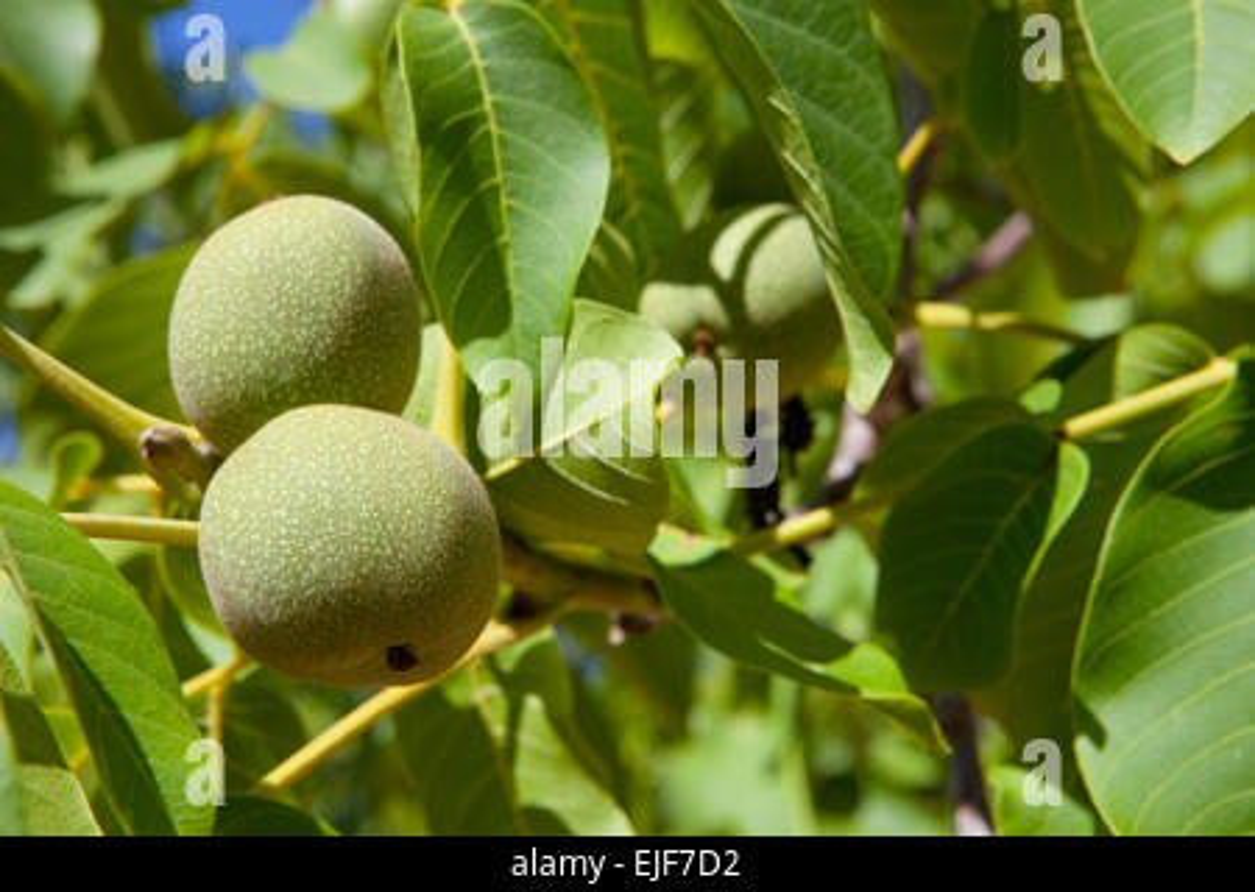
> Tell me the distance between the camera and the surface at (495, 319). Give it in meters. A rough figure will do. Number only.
0.36
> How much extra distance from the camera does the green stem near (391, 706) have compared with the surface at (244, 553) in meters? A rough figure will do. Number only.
0.07
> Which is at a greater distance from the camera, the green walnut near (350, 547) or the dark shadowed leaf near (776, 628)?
dark shadowed leaf
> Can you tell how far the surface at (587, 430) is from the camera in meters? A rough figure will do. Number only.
0.37
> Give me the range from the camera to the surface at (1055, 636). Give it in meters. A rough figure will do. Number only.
0.42
